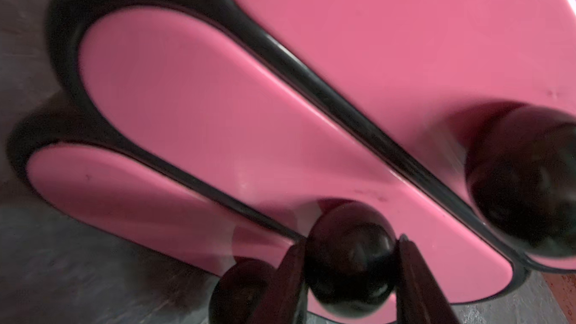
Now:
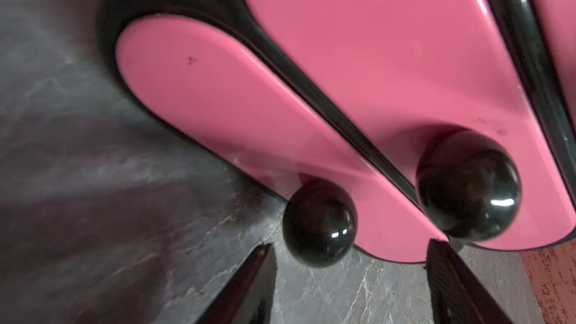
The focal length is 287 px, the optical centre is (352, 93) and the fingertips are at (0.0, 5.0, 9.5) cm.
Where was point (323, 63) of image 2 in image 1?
[196, 158]
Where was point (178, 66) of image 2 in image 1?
[80, 182]
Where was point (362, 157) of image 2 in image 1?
[272, 230]
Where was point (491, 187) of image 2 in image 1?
[365, 260]
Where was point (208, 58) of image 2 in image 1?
[102, 174]
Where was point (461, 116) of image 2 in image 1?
[337, 190]
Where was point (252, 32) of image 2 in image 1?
[130, 147]
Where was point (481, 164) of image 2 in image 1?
[356, 238]
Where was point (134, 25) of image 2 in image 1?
[37, 153]
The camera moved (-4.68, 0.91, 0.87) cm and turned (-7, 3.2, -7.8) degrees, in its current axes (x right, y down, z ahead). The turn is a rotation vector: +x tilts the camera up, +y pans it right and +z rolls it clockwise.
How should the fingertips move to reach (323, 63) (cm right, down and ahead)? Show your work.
Match in image 1: (196, 158)
Lens distortion: small
Corrected for the turn = (196, 158) rotated by (7, -3.2, 7.8) degrees = (172, 101)
Shift in x = 172 - 323 = -151 px
Pixels from centre = 172 - 352 = -180 px
Depth = (focal length * move right - pixels from centre * move ahead) / shift = (287 * (-4.68) - (-180) * 0.87) / (-151) = (-1343.16 - (-156.6)) / (-151) = -1186.56 / (-151) = 7.9 cm
Right of the camera = (x - centre x) * depth / focal length = (323 - 352) * 7.9 / 287 = -0.8 cm
Down from the camera = (y - centre y) * depth / focal length = (63 - 93) * 7.9 / 287 = -0.8 cm
From the fingertips = (right, down, depth) - fingertips = (-0.8, -0.8, 7.9) - (0.0, 5.0, 9.5) = (-0.8, -5.8, -1.6) cm
Between the fingers? no
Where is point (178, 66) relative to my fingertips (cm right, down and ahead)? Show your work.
Match in image 1: (80, 182)
Lens distortion: small
Corrected for the turn = (80, 182) rotated by (7, -3.2, 7.8) degrees = (47, 109)
Shift in x = 47 - 178 = -131 px
Pixels from centre = 47 - 352 = -305 px
Depth = (focal length * move right - pixels from centre * move ahead) / shift = (287 * (-4.68) - (-305) * 0.87) / (-131) = (-1343.16 - (-265.35)) / (-131) = -1077.81 / (-131) = 8.2 cm
Right of the camera = (x - centre x) * depth / focal length = (178 - 352) * 8.2 / 287 = -5.0 cm
Down from the camera = (y - centre y) * depth / focal length = (66 - 93) * 8.2 / 287 = -0.8 cm
From the fingertips = (right, down, depth) - fingertips = (-5.0, -0.8, 8.2) - (0.0, 5.0, 9.5) = (-5.0, -5.8, -1.3) cm
Between the fingers? no
